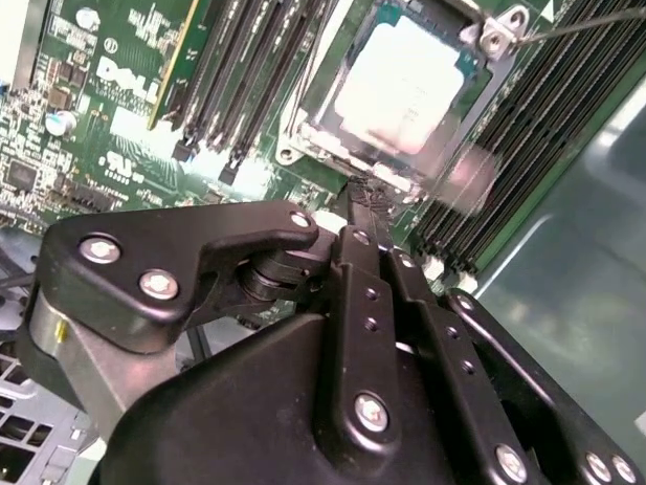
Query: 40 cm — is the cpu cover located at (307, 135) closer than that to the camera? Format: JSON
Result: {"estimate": true}
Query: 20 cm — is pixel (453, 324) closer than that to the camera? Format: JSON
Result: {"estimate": true}
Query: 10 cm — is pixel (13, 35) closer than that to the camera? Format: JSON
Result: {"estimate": false}
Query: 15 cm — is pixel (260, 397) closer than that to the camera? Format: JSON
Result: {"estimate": true}
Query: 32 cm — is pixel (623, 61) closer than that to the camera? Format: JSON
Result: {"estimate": true}
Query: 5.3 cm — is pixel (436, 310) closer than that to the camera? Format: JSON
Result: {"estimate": false}
